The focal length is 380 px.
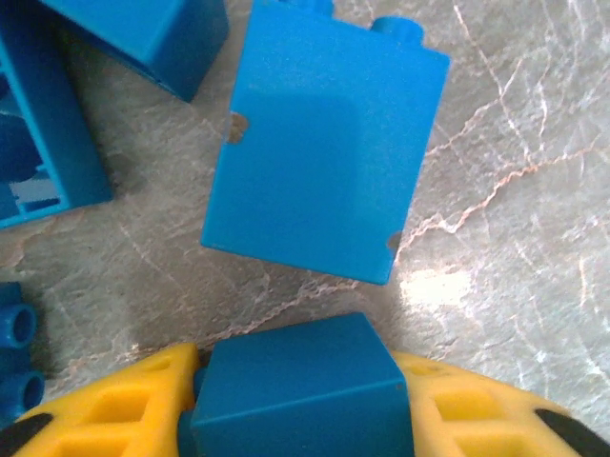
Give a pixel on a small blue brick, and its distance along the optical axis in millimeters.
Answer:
(295,376), 68 millimeters

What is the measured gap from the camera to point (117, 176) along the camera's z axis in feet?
0.280

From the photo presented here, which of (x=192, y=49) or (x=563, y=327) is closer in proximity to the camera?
(x=192, y=49)

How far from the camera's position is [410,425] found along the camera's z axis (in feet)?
0.204

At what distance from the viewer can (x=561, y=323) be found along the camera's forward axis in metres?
0.103

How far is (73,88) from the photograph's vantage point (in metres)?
0.081

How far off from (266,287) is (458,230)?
51 mm

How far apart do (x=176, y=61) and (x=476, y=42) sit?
7.0 centimetres

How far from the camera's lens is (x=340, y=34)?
5.6cm

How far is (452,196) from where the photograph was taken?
9.4cm

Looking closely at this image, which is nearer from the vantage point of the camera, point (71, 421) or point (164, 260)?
point (71, 421)

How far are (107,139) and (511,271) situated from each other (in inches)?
4.16

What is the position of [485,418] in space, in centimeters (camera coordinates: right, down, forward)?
(3.2, 3.3, 6.4)

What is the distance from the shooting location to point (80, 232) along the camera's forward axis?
0.284ft

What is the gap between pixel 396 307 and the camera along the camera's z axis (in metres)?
0.097

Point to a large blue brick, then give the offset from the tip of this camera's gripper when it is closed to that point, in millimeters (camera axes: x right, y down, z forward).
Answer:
(324, 144), offset (3, -48, -36)

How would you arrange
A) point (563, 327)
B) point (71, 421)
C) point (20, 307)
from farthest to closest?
point (563, 327)
point (20, 307)
point (71, 421)

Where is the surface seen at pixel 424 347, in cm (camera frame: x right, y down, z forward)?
(3.3, 3.2, 10.0)
